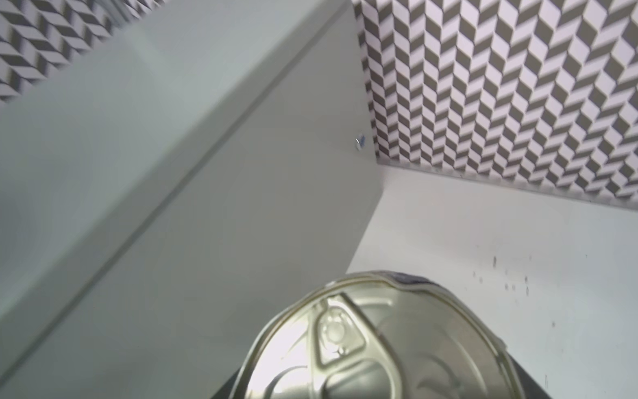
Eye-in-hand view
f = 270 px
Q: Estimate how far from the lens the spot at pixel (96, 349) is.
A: 18 centimetres from the camera.
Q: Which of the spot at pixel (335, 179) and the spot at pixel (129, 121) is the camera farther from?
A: The spot at pixel (335, 179) is more distant.
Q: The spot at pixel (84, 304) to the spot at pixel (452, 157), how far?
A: It's about 57 centimetres.
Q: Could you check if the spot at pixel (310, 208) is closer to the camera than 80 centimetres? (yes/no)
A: Yes
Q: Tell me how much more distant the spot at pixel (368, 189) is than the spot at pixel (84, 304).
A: 33 centimetres behind.
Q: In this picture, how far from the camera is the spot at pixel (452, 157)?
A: Close to 54 centimetres.
